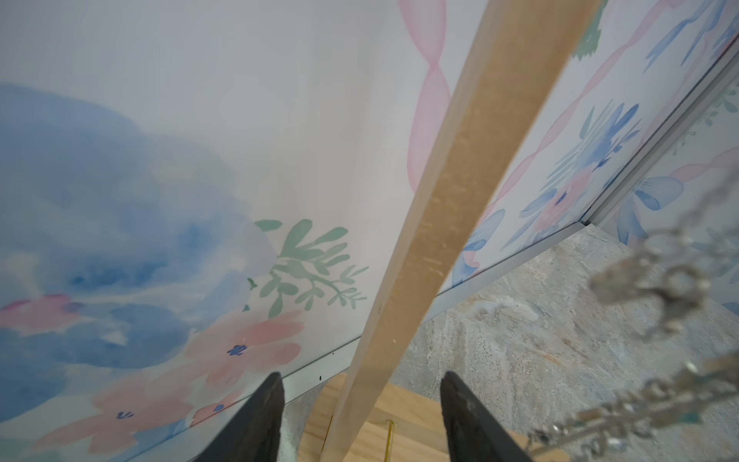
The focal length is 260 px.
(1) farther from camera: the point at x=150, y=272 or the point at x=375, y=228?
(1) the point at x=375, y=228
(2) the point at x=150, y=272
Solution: 1
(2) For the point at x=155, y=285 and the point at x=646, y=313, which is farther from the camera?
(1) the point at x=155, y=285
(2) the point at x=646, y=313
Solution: 2
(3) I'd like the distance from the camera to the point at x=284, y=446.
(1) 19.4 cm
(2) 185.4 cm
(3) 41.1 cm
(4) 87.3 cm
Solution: 1
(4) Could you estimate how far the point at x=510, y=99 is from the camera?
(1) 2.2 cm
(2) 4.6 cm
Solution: 2
